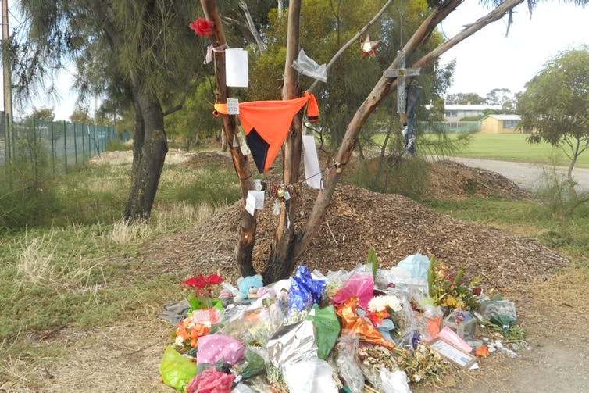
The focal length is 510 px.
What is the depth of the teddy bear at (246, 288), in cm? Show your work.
Endpoints: (236, 285), (263, 285)
True span ≈ 22.1 cm
Apparent span = 263 − 236 = 27 px
Depth = focal length × true span ÷ apparent span = 510 × 22.1 ÷ 27 = 417.4 cm
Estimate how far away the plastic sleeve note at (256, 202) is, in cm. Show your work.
Endpoints: (252, 190), (252, 215)
True span ≈ 20.4 cm
Apparent span = 215 − 190 = 25 px
Depth = focal length × true span ÷ apparent span = 510 × 20.4 ÷ 25 = 416.2 cm
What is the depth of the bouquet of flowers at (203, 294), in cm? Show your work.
Endpoints: (182, 281), (224, 281)
True span ≈ 30.7 cm
Apparent span = 224 − 182 = 42 px
Depth = focal length × true span ÷ apparent span = 510 × 30.7 ÷ 42 = 372.8 cm
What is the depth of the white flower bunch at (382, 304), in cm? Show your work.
Endpoints: (367, 304), (400, 303)
True span ≈ 22.9 cm
Apparent span = √((400 − 367)² + (304 − 303)²) = 33 px
Depth = focal length × true span ÷ apparent span = 510 × 22.9 ÷ 33 = 353.9 cm
